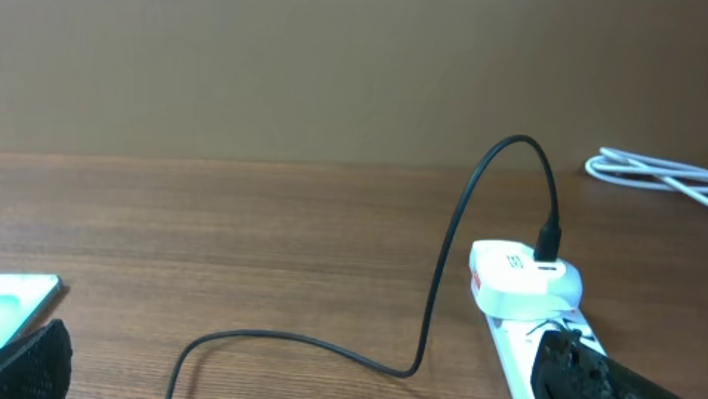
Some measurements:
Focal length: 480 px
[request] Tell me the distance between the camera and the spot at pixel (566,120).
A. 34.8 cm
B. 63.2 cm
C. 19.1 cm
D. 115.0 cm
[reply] B
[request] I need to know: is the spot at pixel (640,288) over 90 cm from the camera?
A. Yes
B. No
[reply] B
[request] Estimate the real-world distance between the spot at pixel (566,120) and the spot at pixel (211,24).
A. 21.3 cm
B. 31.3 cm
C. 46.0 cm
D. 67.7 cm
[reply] C
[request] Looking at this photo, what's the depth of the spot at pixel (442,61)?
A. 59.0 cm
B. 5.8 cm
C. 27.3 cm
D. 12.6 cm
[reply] A
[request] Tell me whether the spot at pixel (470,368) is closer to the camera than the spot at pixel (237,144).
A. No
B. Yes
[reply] B
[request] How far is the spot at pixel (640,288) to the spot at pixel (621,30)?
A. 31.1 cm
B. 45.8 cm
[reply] A
